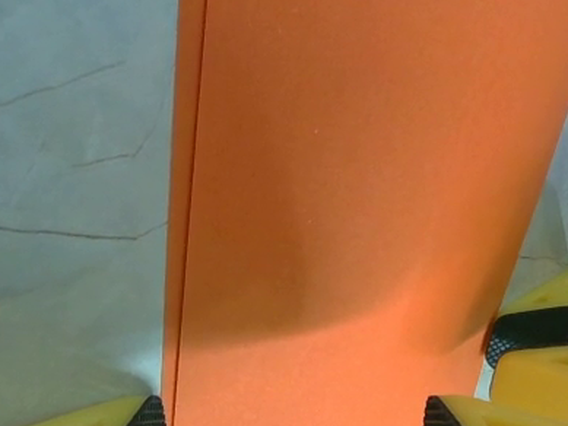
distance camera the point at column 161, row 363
91 millimeters
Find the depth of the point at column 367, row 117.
96 millimeters
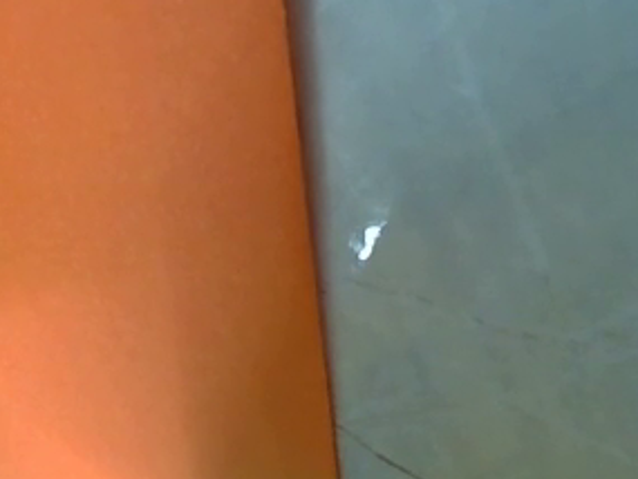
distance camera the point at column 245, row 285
78 millimeters
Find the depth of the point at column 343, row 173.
68 millimeters
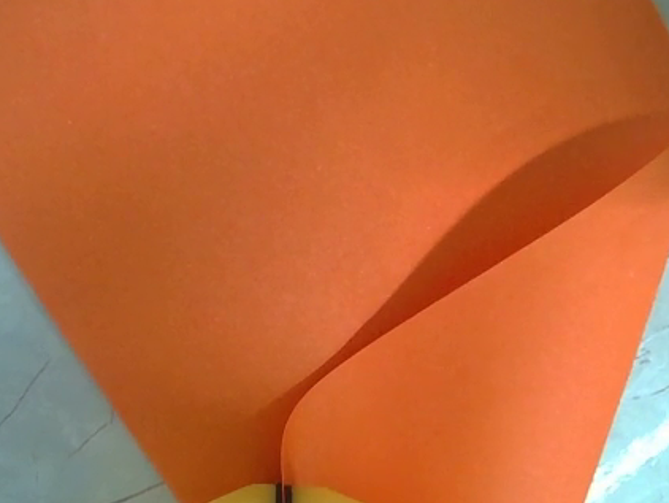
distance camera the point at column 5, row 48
73 millimeters
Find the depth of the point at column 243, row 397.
87 millimeters
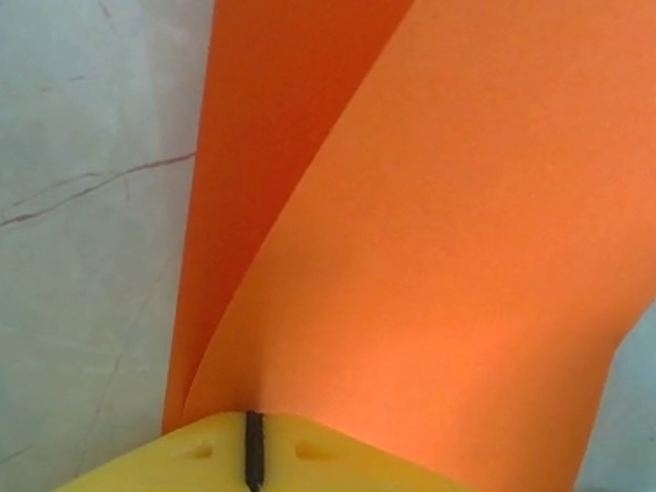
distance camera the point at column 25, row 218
67 millimeters
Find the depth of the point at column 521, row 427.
137 millimeters
